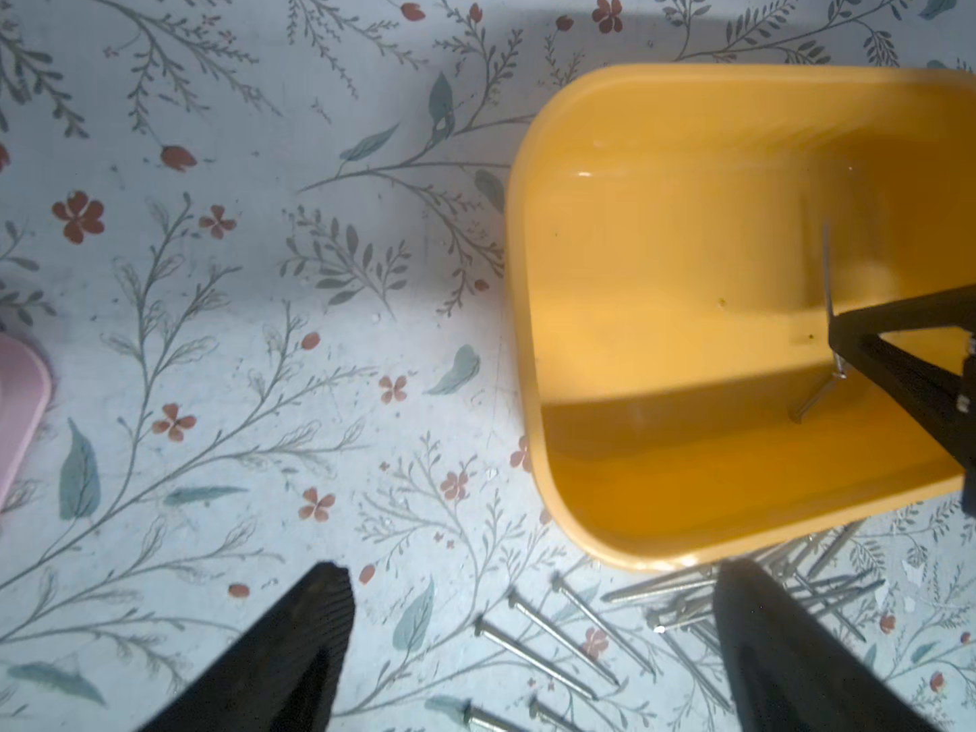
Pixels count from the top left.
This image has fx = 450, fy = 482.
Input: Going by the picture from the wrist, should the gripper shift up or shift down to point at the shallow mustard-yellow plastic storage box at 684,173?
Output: Up.
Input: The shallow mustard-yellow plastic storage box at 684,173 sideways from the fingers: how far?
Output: Right: 7.8 cm.
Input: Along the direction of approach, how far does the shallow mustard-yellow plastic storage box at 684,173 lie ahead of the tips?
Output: 17.1 cm.
